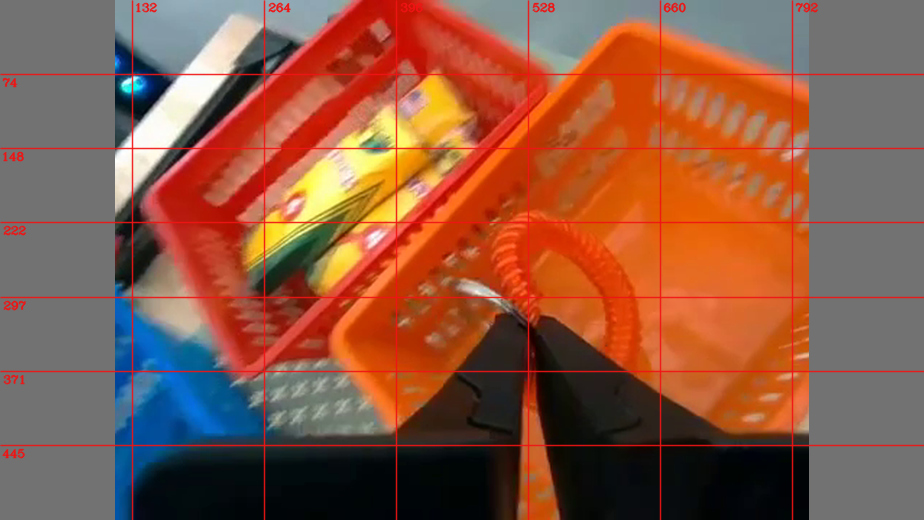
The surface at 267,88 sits 21.8 cm from the camera.
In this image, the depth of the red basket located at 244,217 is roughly 24.1 cm.
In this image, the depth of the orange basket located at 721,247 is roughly 17.4 cm.
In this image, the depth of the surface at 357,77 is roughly 23.5 cm.
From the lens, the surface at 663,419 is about 6.0 cm away.
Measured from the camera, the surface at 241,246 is 22.9 cm away.
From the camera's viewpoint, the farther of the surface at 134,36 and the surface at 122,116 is the surface at 134,36.
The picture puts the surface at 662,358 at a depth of 16.7 cm.
